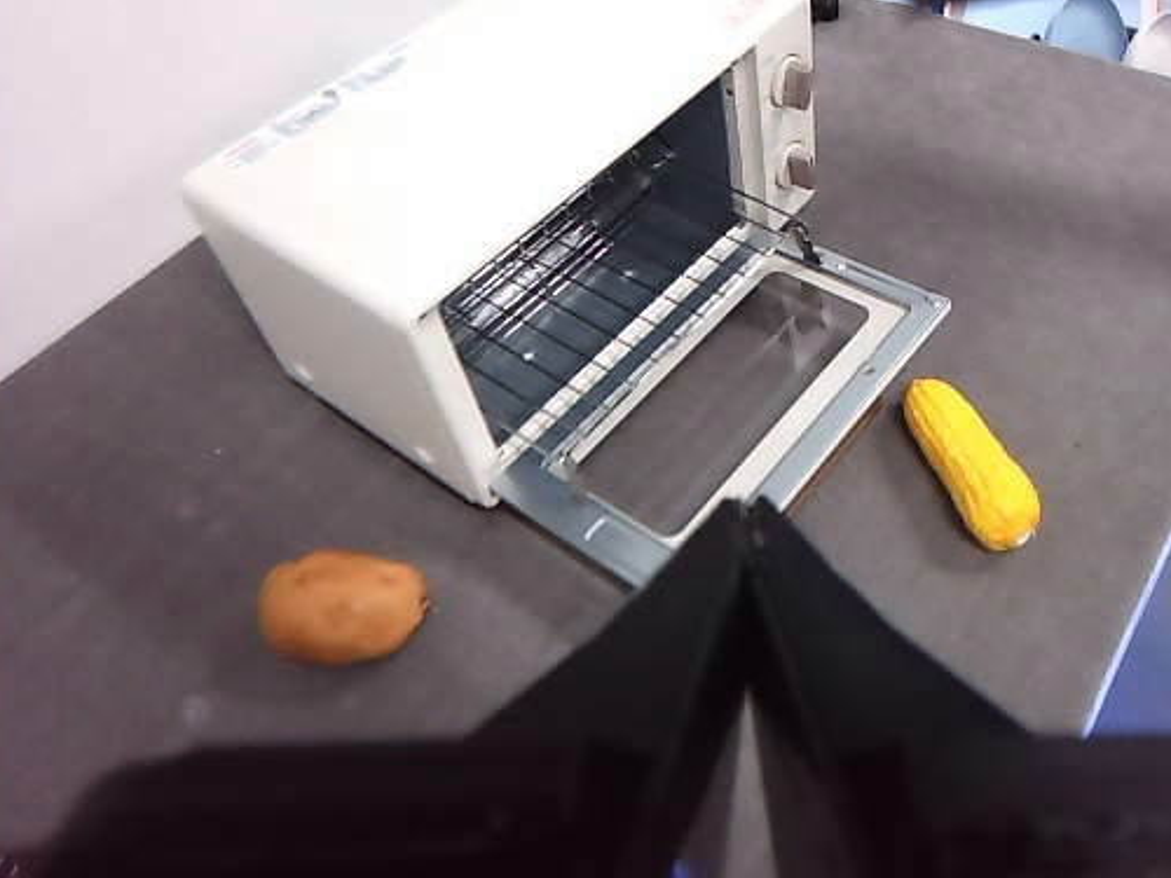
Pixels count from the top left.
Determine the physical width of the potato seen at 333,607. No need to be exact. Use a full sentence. To grasp the potato seen at 333,607, the gripper must open about 62 mm.
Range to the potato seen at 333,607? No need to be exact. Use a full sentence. The camera sees the potato seen at 333,607 at a depth of 591 mm.
